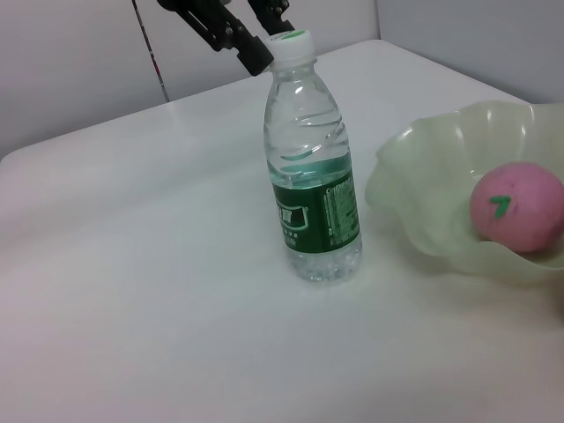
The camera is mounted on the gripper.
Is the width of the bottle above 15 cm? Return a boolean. False
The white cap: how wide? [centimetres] 2.8
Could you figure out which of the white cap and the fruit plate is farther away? fruit plate
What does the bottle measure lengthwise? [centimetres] 18.4
